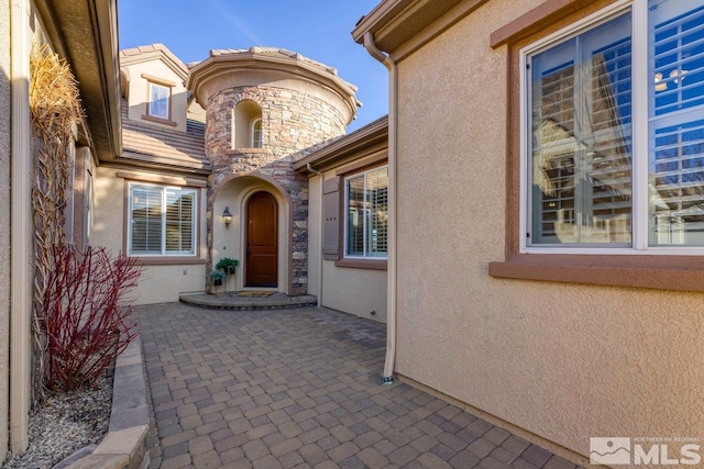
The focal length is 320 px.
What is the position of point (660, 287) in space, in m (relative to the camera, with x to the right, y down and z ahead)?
(1.68, 0.29, 1.75)

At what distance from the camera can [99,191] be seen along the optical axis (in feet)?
23.2

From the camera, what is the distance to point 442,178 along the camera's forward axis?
115 inches

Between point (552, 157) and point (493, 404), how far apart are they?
6.42 ft

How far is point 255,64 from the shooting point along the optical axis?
750cm

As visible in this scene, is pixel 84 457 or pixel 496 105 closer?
pixel 84 457

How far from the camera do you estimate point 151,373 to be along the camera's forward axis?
3.53 meters

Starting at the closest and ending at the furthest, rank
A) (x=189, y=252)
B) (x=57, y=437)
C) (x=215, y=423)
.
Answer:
(x=57, y=437), (x=215, y=423), (x=189, y=252)

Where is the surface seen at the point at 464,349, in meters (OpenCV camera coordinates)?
(0.96, 0.98, 2.72)

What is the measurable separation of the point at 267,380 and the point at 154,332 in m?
2.87

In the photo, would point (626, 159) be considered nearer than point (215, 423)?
Yes

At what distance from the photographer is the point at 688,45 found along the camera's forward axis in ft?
6.00

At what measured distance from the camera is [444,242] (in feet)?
9.52

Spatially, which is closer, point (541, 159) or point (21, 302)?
point (21, 302)

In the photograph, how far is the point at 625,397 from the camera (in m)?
1.92

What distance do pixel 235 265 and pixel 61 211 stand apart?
5148mm

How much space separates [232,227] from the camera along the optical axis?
8.36 meters

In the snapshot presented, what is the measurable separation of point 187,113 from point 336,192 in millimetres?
6463

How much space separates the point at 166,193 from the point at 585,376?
8.60 metres

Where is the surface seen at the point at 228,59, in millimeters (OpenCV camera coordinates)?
(-2892, -4087, 7469)

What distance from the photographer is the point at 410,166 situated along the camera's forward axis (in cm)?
328

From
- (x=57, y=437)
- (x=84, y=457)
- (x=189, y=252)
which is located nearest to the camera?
(x=84, y=457)

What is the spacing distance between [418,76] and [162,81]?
9.28 metres
